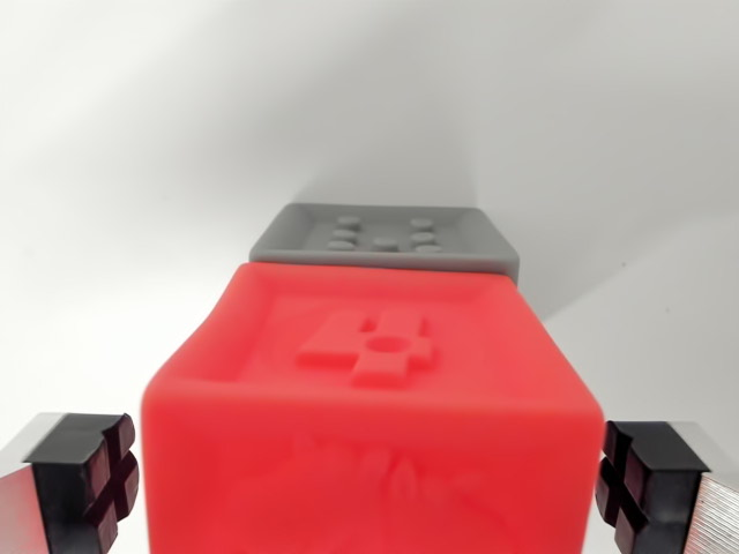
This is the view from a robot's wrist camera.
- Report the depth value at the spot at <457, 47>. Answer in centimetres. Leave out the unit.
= 15.4
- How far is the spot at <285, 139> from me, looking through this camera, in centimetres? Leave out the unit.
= 16.1
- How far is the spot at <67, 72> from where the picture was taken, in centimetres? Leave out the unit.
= 15.7
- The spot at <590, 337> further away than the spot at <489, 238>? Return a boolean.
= true
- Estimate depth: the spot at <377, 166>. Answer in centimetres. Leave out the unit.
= 16.3
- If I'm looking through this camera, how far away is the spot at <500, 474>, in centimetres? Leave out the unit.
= 7.1
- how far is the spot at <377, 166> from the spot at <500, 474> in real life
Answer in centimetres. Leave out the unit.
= 10.9
